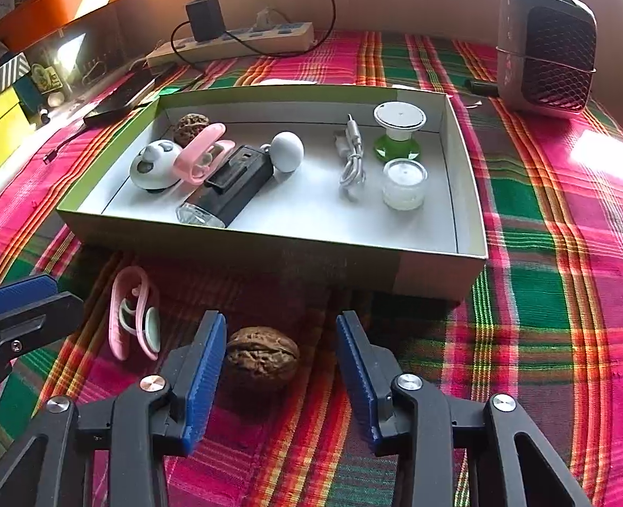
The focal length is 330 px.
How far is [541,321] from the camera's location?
13.6 cm

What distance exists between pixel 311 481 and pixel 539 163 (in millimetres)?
260

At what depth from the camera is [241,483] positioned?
4.18 inches

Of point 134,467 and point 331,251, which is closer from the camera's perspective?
point 134,467

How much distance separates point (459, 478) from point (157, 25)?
72.7cm

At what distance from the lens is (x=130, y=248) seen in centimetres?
17.3

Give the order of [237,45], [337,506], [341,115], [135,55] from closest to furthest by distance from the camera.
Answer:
1. [337,506]
2. [341,115]
3. [237,45]
4. [135,55]

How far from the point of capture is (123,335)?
0.454ft

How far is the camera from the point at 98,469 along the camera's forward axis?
0.342ft

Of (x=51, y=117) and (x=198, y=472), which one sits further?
(x=51, y=117)

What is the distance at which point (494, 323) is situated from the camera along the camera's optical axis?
138mm

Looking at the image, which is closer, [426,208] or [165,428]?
[165,428]

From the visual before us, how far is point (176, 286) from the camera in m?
0.166

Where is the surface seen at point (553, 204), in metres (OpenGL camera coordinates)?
(0.172, 0.031, -0.182)

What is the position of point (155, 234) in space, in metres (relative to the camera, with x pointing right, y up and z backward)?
(-0.080, 0.009, -0.154)

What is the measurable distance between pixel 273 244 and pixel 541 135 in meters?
0.272

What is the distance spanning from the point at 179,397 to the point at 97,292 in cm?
13.6

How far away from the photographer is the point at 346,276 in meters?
0.148

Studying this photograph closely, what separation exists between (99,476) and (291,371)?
0.108 metres

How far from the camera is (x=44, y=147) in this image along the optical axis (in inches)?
11.91

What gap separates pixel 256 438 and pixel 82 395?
9.5cm

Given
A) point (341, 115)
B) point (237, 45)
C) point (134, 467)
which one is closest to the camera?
point (134, 467)

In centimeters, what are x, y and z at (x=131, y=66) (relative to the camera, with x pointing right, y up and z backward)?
(-31.2, 33.1, -44.6)
